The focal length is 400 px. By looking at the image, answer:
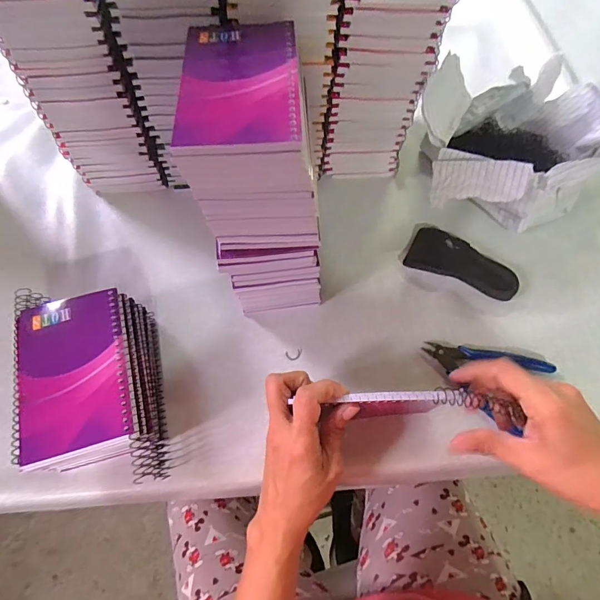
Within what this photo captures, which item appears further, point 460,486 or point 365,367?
point 460,486

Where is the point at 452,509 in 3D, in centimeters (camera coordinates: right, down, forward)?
(18.8, 25.9, 48.8)

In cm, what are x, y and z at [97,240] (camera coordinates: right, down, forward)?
(-23.4, -6.8, 45.5)

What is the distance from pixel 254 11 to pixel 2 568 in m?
1.262

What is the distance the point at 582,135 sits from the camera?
47.7 cm

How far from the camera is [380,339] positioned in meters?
0.408

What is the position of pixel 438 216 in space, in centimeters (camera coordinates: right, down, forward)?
(16.8, -10.1, 47.8)

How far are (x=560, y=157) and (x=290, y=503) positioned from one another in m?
0.502

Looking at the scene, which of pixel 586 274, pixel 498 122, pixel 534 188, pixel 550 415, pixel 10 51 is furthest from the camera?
pixel 498 122

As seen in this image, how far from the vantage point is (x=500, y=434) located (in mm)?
285

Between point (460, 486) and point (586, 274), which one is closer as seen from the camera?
point (586, 274)

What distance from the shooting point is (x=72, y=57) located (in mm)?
340

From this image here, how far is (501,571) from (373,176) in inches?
19.46

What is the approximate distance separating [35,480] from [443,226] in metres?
0.486

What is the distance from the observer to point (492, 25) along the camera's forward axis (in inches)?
25.57

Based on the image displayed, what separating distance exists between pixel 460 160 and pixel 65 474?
0.468 meters

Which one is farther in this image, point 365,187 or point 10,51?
point 365,187

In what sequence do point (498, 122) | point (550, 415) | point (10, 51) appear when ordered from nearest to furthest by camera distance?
point (550, 415) → point (10, 51) → point (498, 122)

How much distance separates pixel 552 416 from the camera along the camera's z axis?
0.871 feet

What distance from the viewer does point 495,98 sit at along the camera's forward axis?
46.0 centimetres

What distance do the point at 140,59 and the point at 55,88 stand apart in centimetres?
8.7

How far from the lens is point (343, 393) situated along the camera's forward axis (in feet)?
0.994

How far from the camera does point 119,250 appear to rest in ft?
1.469
